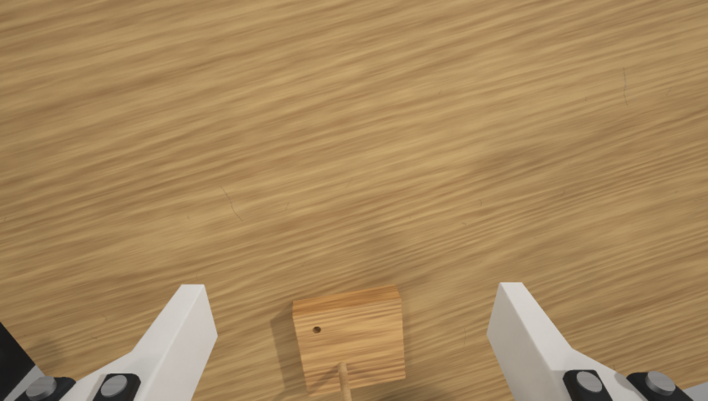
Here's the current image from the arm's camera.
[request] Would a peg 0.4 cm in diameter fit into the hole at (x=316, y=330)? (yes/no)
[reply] Yes.
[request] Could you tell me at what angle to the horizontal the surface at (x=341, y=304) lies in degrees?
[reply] 88°.
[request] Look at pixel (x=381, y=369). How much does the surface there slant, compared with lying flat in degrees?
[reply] 0°.
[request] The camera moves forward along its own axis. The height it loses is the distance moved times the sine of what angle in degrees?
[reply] 68°.
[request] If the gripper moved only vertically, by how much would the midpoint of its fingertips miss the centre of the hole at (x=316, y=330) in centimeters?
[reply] 10.7 cm.
